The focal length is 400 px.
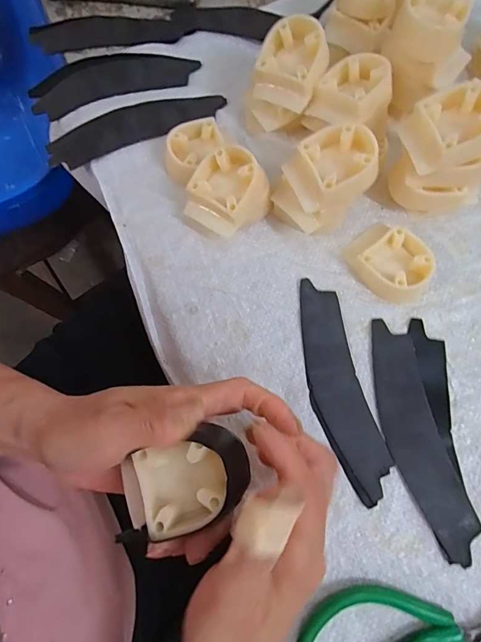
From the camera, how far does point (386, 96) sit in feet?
0.96

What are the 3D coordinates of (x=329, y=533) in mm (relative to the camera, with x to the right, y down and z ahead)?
(58, 138, 264)

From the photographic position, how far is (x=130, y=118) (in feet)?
1.14

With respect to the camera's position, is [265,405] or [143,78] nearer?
[265,405]

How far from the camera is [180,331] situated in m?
0.30

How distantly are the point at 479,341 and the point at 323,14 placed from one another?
301mm

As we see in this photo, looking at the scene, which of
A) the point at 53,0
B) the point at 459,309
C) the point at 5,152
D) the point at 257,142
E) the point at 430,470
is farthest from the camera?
the point at 5,152

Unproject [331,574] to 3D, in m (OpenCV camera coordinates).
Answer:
(0.058, 0.161, 0.259)

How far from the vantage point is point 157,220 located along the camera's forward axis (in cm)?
32.4

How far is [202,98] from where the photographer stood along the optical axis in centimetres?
35.3

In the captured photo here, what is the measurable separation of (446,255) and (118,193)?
0.27 metres

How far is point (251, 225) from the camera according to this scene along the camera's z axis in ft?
1.06

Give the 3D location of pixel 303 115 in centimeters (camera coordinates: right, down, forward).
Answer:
(5.1, -16.4, 31.4)

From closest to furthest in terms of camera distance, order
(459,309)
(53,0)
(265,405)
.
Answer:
(265,405), (459,309), (53,0)

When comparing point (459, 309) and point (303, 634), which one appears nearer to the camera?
point (303, 634)

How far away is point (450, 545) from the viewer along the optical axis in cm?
26.0

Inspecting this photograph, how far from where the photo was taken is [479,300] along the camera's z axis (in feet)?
0.99

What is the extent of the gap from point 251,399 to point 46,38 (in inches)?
15.62

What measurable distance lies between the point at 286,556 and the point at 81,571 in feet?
0.47

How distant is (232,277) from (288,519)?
0.611 feet

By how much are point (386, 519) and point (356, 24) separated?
38.4 centimetres

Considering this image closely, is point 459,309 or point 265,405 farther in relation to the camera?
point 459,309

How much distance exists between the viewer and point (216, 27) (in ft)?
1.21
